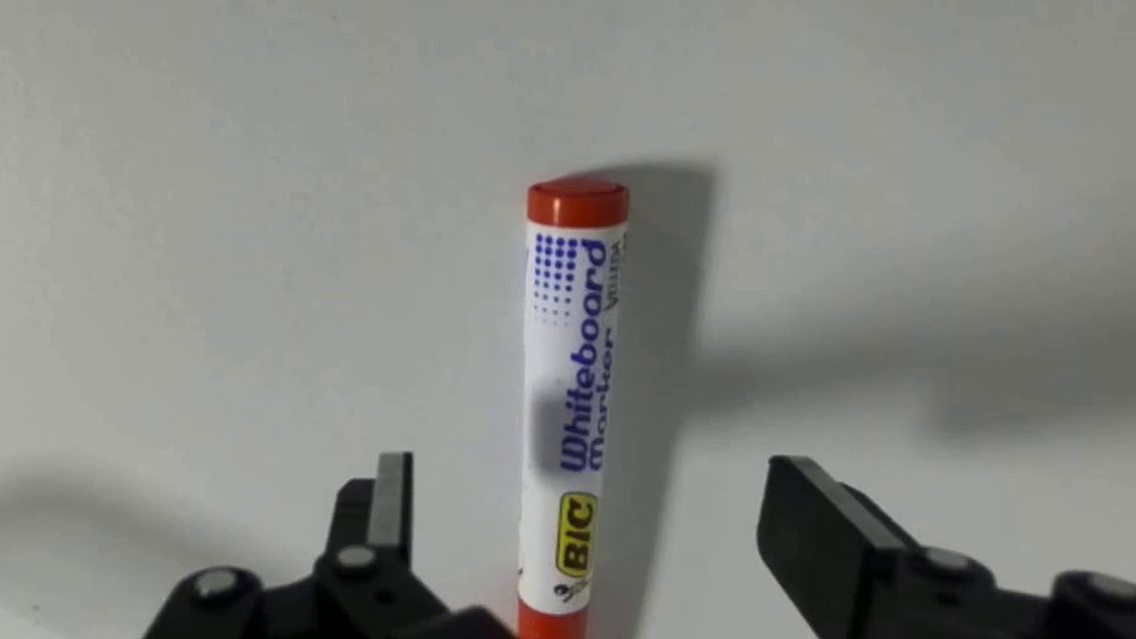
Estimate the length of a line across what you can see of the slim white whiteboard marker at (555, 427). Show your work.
Real size ≈ 1.9 cm
Edge pixels: (524, 426), (608, 429)
Size in pixels = √((608 - 524)² + (429 - 426)²) = 84 px
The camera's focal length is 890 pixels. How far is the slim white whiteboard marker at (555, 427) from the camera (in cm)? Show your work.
Depth = focal length × real size / size in pixels = 890 × 1.9 / 84 = 20.1 cm
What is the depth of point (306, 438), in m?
0.217
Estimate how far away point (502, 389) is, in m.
0.209
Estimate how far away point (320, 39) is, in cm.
17.9
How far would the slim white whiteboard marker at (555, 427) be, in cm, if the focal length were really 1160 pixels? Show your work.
Depth = focal length × real size / size in pixels = 1160 × 1.9 / 84 = 26.2 cm
